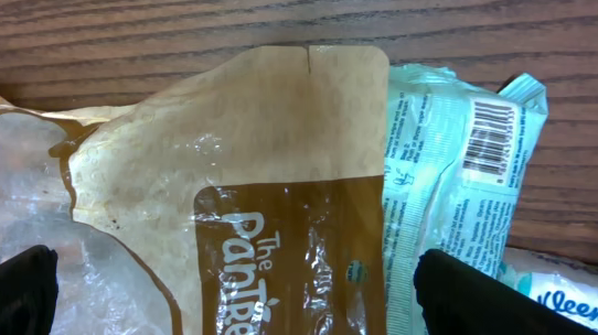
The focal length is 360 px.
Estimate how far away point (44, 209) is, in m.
0.135
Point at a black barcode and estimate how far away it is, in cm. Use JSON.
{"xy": [493, 126], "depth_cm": 12.0}
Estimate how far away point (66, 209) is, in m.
0.130
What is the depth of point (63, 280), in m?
0.139
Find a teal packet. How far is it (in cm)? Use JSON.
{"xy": [463, 130], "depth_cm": 12.1}
